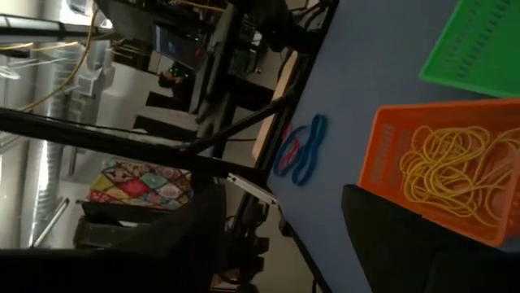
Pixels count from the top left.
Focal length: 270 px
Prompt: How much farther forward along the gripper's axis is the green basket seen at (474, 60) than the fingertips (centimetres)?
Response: The green basket seen at (474, 60): 20.0 centimetres.

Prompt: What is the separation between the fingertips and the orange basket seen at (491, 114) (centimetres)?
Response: 21.3 centimetres.

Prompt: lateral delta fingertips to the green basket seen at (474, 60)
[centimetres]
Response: Just about 21.4 centimetres right.

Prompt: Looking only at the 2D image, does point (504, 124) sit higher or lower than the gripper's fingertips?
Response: In the 2D image, point (504, 124) appears higher than the gripper's fingertips.

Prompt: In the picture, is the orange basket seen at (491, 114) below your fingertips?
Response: No.

